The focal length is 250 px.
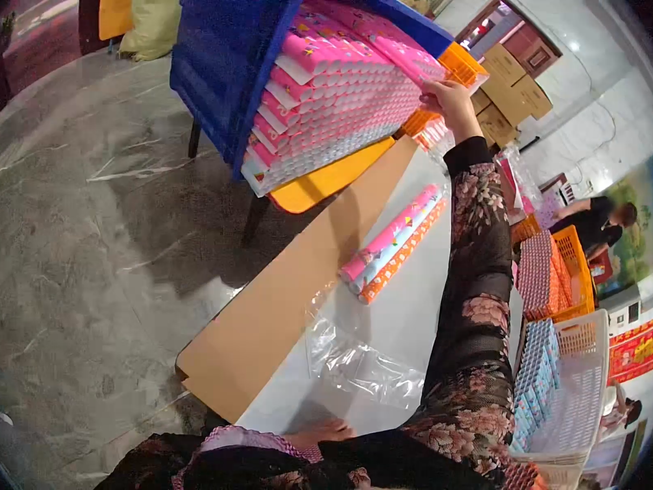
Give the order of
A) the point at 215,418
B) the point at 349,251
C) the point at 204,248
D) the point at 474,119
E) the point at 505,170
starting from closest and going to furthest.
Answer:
the point at 474,119
the point at 215,418
the point at 349,251
the point at 204,248
the point at 505,170

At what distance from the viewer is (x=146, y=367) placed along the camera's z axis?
597mm

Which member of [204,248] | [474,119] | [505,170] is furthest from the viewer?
[505,170]

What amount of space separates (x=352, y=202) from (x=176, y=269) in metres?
0.62

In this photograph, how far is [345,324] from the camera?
47.4 cm

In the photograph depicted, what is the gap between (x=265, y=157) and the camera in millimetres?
419

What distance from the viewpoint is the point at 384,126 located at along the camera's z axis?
0.69 m

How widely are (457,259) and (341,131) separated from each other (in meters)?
0.38

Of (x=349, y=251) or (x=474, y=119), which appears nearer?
(x=474, y=119)

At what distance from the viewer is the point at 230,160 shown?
19.05 inches

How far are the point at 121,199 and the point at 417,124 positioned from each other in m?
1.20

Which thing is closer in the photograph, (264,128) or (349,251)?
(264,128)

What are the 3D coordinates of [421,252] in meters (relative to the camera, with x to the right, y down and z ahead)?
(0.231, 0.019, 0.581)

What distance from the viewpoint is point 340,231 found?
51.3 centimetres

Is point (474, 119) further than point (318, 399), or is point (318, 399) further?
point (318, 399)

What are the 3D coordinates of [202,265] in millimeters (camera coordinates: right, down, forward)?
(-427, 70, 799)

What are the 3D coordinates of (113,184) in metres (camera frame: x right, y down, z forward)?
(-0.877, -0.250, 0.745)

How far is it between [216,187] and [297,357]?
31.48 inches

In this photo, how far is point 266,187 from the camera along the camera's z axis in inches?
19.62

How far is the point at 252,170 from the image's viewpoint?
0.46 m

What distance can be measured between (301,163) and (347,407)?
0.51 m

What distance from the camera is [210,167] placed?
3.124 ft

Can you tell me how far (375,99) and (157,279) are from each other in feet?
2.75
